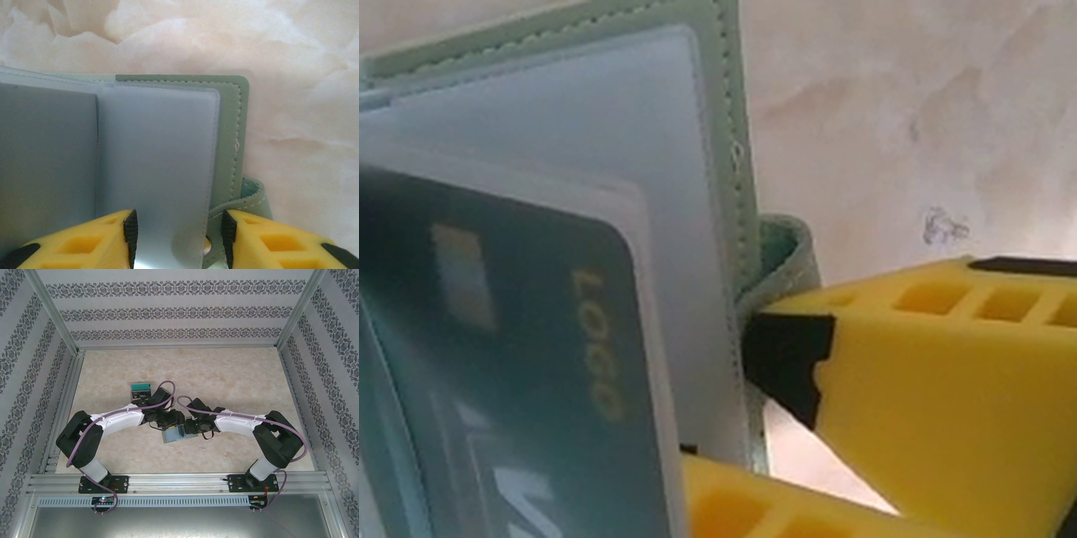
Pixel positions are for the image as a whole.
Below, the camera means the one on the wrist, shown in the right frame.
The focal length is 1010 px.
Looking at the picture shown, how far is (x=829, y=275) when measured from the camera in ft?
0.632

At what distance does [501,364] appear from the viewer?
105 mm

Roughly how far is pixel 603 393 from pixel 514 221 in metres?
0.018

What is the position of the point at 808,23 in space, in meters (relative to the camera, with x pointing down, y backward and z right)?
(-0.040, -0.174, 0.015)

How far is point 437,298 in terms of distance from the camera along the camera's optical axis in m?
0.109

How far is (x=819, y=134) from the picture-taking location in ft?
0.596

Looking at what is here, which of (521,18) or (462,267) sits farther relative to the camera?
(521,18)

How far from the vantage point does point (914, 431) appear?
16.3cm

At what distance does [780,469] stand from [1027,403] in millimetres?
59

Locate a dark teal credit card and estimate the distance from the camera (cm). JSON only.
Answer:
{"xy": [514, 493], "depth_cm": 11.3}

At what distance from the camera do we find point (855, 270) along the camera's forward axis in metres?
0.197

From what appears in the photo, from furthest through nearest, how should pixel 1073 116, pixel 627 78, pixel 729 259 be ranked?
pixel 1073 116, pixel 729 259, pixel 627 78

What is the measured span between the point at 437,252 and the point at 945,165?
128 millimetres

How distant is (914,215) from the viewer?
0.205 meters

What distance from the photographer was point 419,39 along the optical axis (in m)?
0.128

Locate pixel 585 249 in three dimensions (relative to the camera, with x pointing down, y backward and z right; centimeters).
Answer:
(-0.2, -8.6, -1.1)

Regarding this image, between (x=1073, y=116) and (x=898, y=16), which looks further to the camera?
(x=1073, y=116)

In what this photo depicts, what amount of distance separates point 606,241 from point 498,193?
14mm
